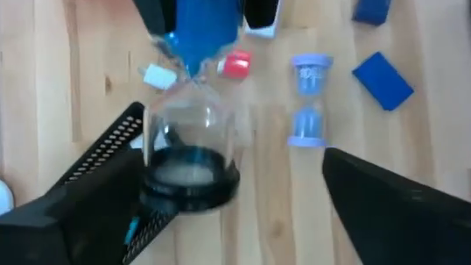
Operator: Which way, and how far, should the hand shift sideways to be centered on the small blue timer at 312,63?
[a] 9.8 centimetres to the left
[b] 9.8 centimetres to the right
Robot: b
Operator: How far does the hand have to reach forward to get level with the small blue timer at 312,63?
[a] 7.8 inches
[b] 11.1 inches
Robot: a
